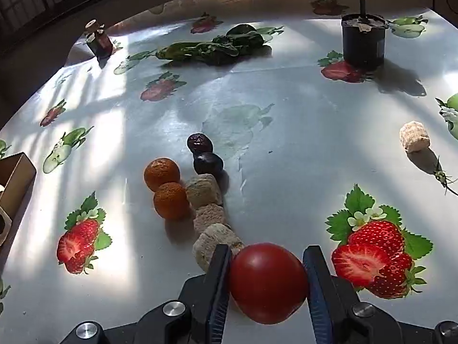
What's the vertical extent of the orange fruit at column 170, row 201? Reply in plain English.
The orange fruit at column 170, row 201 stands 2.5cm high.
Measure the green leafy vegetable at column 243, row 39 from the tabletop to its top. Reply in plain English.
In this pose, the height of the green leafy vegetable at column 243, row 39 is 2.9cm.
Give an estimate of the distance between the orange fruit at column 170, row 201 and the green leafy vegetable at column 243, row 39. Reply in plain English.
The actual distance between the orange fruit at column 170, row 201 and the green leafy vegetable at column 243, row 39 is close to 30.4cm.
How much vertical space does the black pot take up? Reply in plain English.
The black pot rises 5.2cm from the tabletop.
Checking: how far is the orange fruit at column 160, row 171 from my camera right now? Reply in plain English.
The orange fruit at column 160, row 171 appears at a camera distance of 24.8cm.
